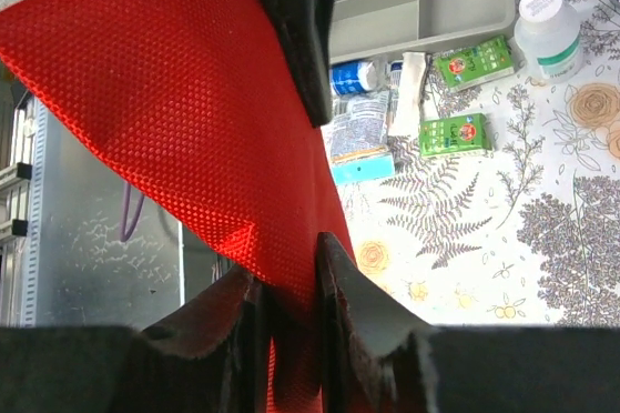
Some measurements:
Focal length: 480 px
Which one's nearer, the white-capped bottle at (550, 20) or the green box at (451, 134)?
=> the white-capped bottle
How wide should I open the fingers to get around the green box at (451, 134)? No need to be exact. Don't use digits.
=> four centimetres
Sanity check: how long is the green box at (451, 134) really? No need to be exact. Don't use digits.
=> six centimetres
